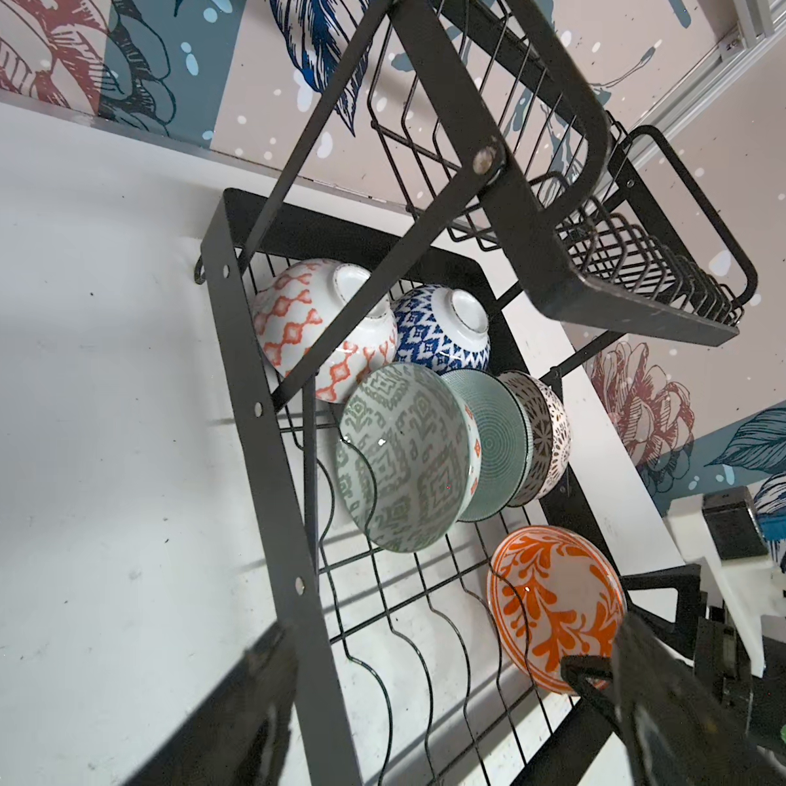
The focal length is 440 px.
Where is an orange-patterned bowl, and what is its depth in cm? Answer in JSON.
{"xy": [553, 585], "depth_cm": 35.6}
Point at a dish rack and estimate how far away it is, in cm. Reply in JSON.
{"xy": [449, 718], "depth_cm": 30.6}
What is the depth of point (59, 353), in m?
0.257
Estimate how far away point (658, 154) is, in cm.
70.0
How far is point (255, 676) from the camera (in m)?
0.076
